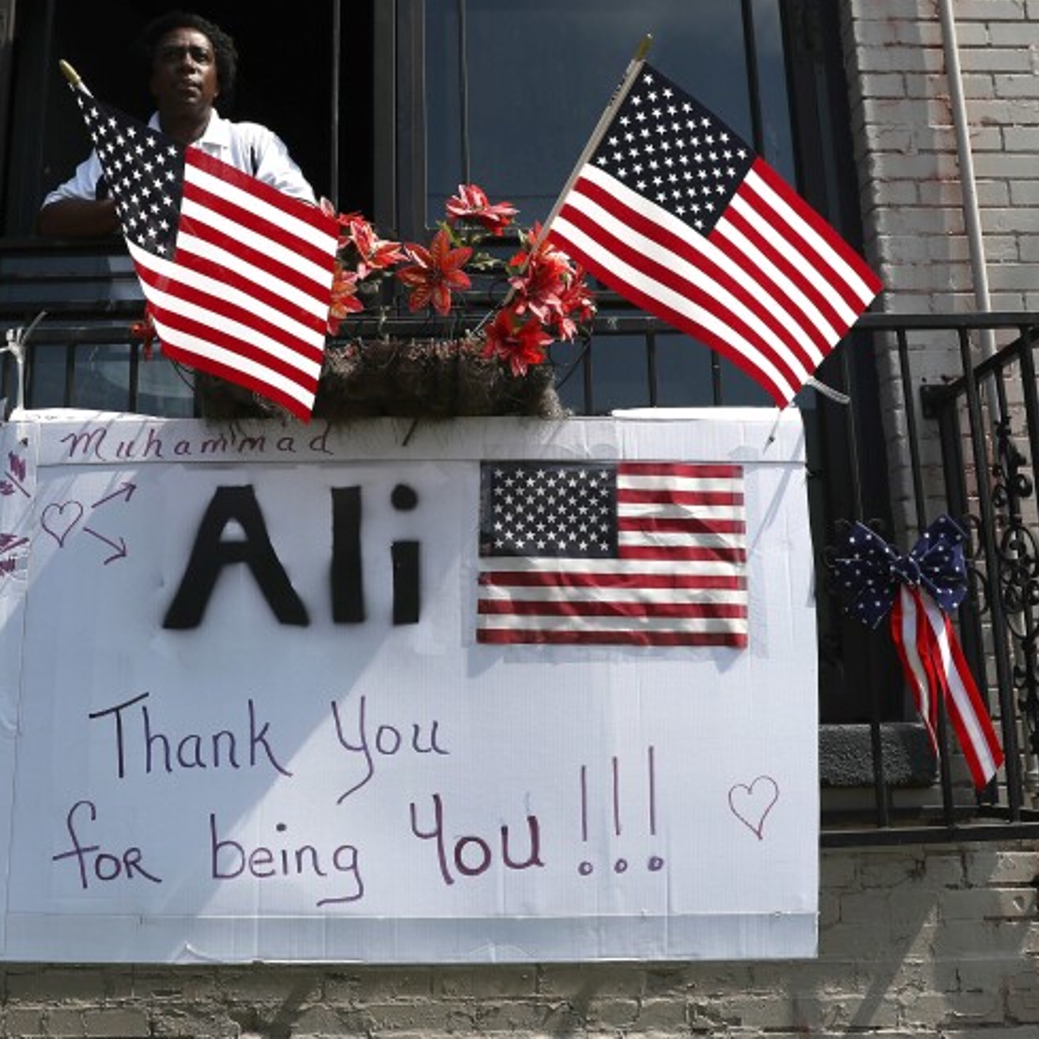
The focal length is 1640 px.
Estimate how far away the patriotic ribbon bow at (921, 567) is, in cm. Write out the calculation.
Endpoints: (829, 567), (968, 567)
True size ≈ 32.4 cm
Size in the image = 968 − 829 = 139 px
Distance = focal length × true size / size in the image = 1640 × 32.4 / 139 = 382.3 cm
